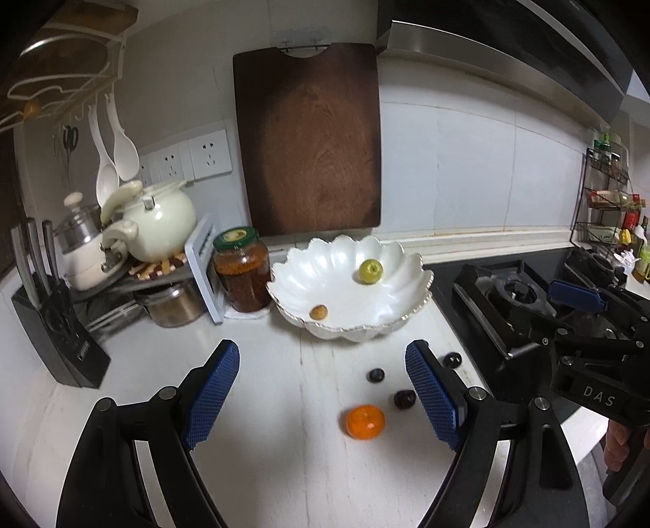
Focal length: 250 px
If columns are counted from the image's right edge, is the sauce jar's column number minus the green fruit at column 371, row 270's positive or negative?
1. negative
2. positive
2.

For the green fruit at column 371, row 270 to have a smaller x coordinate than the sauce jar, which way must the x-axis increase across the image: right or left?
1. left
2. right
1.

